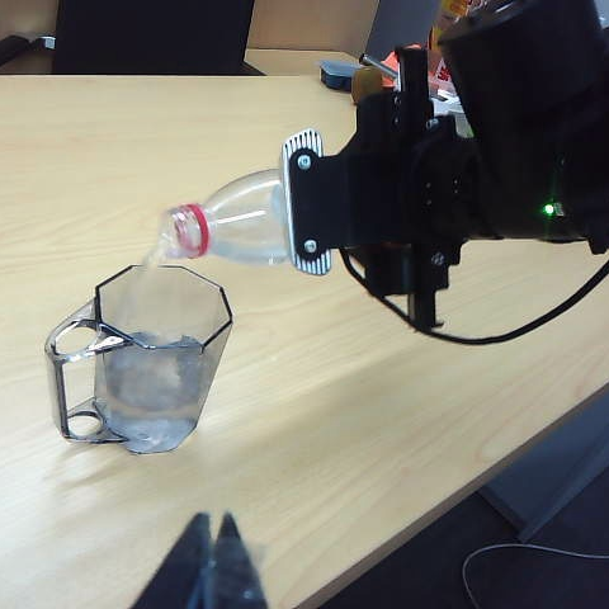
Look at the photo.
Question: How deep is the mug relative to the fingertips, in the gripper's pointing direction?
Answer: About 0.258 m, forward only.

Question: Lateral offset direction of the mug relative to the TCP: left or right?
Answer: left

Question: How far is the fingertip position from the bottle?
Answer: About 0.260 m.

